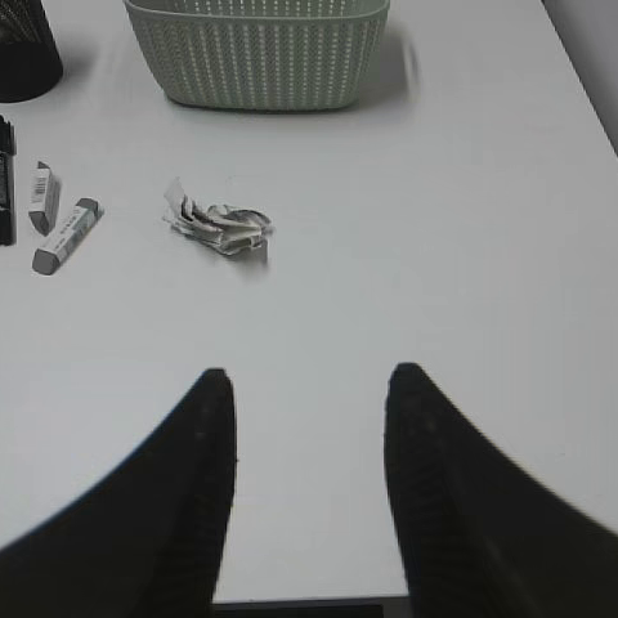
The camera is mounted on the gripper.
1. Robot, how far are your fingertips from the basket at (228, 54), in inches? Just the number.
16.1
